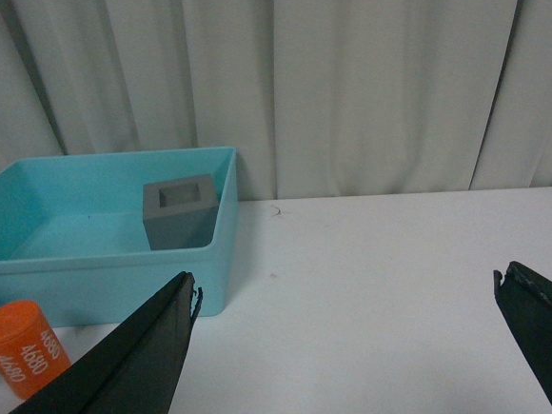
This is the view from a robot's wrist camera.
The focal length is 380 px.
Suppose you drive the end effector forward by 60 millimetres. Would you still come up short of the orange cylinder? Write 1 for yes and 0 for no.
1

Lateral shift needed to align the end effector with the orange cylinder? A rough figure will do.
For the orange cylinder: 237 millimetres to the left.

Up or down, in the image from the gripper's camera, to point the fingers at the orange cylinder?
Go down to aim at the orange cylinder.

